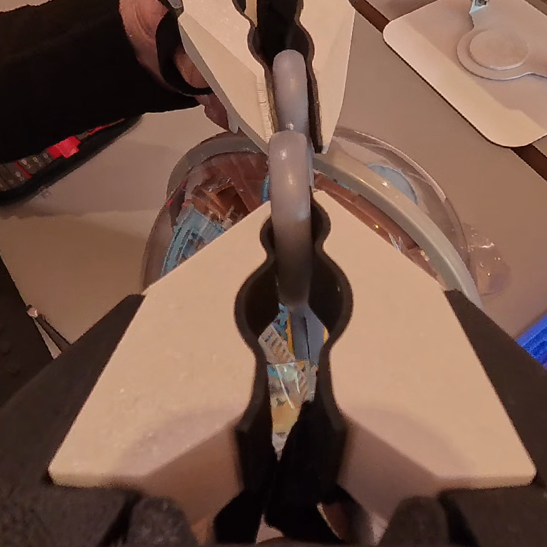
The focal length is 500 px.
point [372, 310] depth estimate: 9 centimetres
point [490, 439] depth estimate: 7 centimetres
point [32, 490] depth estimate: 6 centimetres
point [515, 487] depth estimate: 6 centimetres
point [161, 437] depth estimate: 7 centimetres
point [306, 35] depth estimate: 18 centimetres
